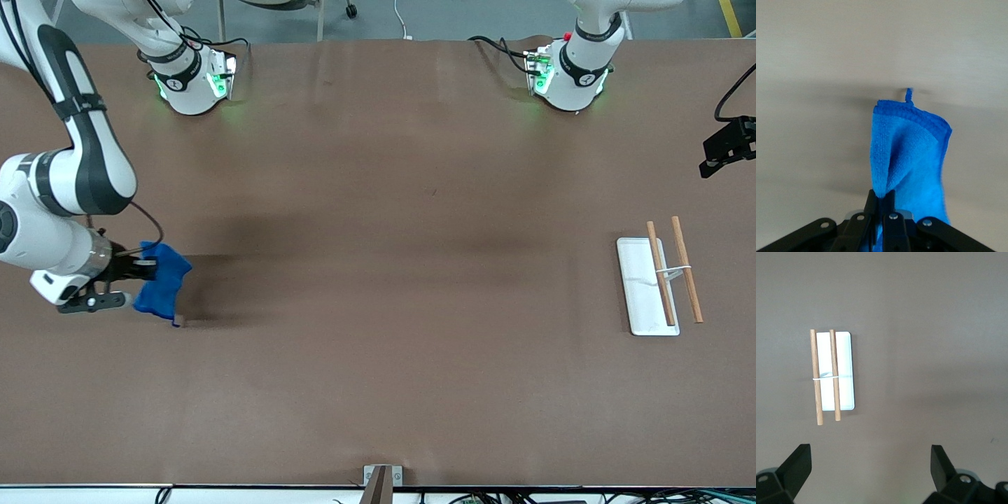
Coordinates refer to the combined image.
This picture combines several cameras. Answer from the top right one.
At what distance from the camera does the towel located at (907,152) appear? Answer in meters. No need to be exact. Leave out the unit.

0.15

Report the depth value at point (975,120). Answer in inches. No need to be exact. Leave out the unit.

11

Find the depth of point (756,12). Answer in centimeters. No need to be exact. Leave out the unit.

31

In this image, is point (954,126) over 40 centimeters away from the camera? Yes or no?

No.

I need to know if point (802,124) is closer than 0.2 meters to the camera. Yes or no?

No.

